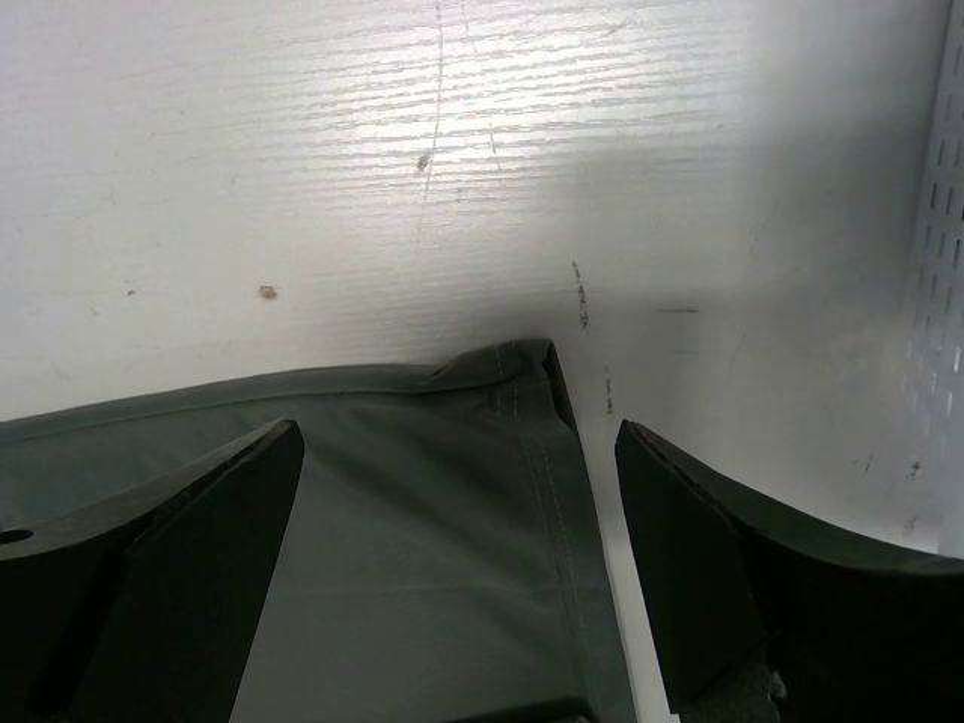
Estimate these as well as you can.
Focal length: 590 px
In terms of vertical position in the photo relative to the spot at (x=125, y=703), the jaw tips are further up.
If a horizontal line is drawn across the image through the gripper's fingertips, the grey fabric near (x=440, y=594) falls below it.
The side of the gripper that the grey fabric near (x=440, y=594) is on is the left.
